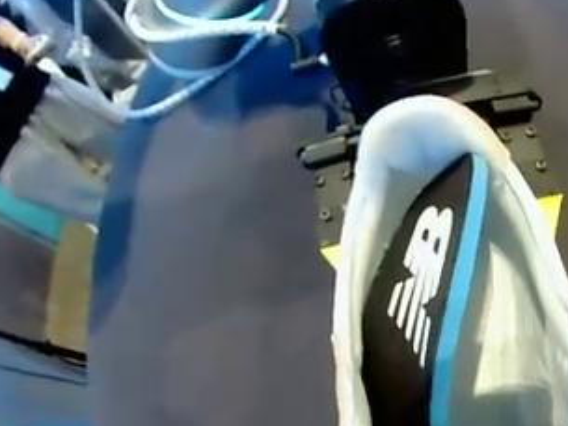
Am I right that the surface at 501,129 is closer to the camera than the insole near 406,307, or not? No.
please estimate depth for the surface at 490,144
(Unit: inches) 4.6 inches.
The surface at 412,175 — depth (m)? 0.137 meters.
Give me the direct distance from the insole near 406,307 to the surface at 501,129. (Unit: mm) 123 millimeters.
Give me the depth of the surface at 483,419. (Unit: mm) 106 millimeters.
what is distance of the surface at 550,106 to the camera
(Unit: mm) 224 millimeters.
